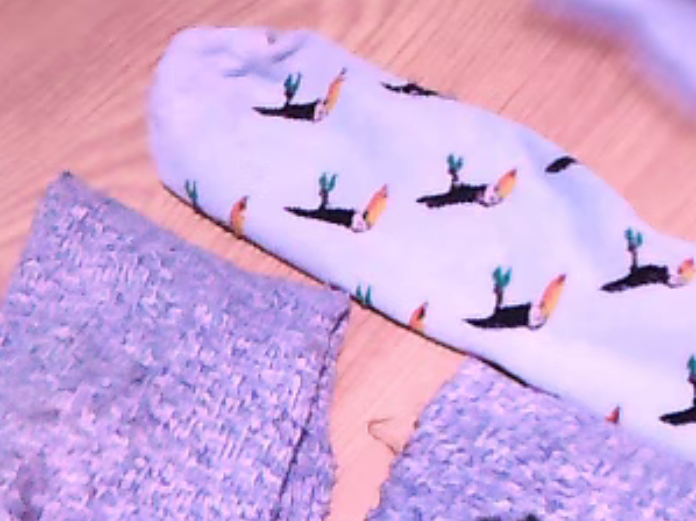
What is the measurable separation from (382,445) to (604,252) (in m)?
0.086

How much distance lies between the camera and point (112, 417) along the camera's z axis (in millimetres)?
258

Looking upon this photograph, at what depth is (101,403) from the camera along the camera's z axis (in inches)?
10.21

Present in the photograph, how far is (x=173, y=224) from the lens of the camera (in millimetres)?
328

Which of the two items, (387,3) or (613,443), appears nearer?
(613,443)

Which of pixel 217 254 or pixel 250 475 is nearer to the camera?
pixel 250 475

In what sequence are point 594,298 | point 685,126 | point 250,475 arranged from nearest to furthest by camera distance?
point 250,475, point 594,298, point 685,126

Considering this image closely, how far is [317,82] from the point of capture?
339mm

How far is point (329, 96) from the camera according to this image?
336mm

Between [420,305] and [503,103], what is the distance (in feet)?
0.270

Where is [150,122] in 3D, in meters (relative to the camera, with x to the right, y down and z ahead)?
(-0.059, -0.042, 0.333)

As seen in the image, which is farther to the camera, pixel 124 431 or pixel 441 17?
pixel 441 17

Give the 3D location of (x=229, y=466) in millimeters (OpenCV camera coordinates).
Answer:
(-28, 50, 257)

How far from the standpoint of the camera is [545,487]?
0.242m

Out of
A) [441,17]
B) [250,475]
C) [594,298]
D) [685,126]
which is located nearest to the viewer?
[250,475]

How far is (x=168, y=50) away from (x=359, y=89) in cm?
5.9

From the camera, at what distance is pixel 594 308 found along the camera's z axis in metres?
0.298

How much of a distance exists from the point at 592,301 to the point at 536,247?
0.078ft

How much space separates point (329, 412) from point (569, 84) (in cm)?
13.8

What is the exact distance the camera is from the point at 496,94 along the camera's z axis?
34.6 cm

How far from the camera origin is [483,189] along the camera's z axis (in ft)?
1.041

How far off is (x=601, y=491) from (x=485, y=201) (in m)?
0.107

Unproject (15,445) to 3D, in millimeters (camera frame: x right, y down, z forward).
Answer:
(-77, 43, 255)
